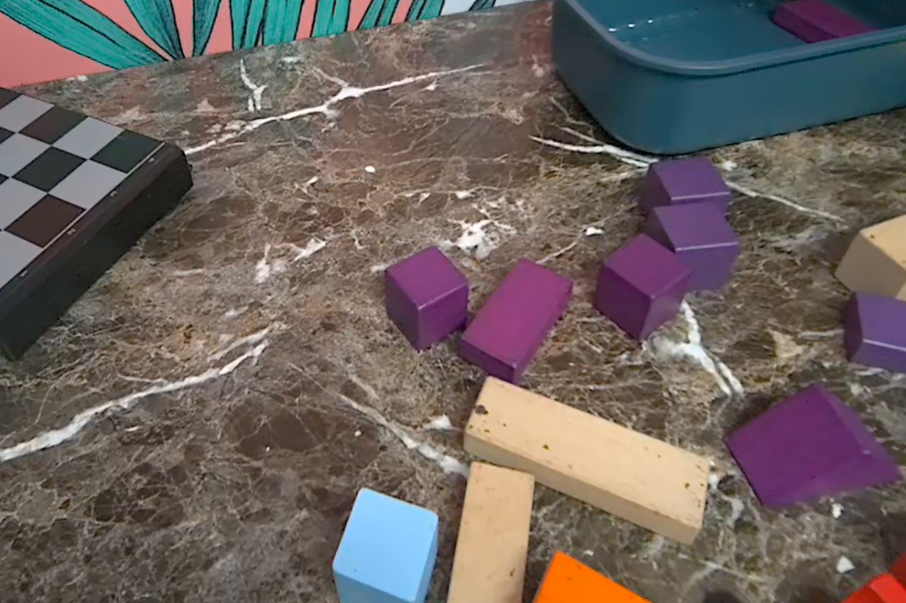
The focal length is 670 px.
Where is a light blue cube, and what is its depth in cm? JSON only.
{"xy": [384, 559], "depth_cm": 22.2}
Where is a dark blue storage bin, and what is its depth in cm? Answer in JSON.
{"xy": [649, 60], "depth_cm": 35.4}
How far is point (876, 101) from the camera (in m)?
0.40
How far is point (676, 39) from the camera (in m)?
0.48
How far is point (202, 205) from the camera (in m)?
0.41
